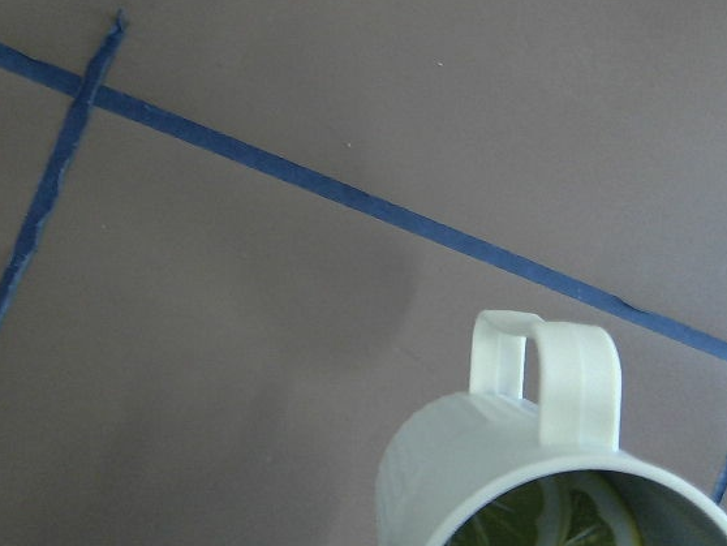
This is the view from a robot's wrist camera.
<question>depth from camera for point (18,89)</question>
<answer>Point (18,89) has a depth from the camera of 26.3cm.</answer>
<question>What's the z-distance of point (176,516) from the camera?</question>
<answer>From the lens, point (176,516) is about 29.6cm away.</answer>
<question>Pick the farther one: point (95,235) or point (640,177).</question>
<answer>Between point (95,235) and point (640,177), the greater distance from the camera belongs to point (640,177).</answer>
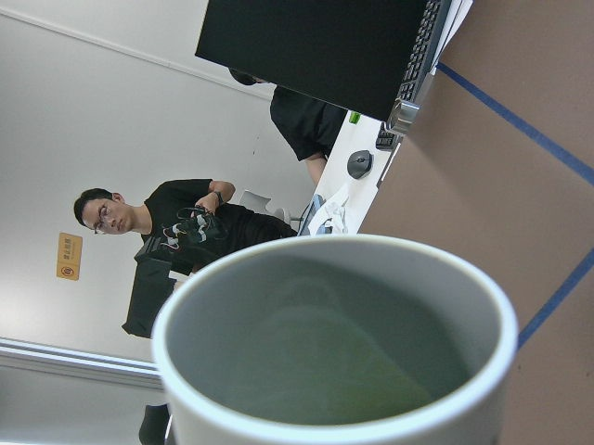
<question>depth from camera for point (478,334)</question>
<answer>Point (478,334) has a depth from the camera of 11.7cm.</answer>
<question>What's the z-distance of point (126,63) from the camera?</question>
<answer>From the lens, point (126,63) is about 240.8cm away.</answer>
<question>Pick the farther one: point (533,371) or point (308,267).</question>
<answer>Between point (533,371) and point (308,267), the greater distance from the camera belongs to point (533,371).</answer>
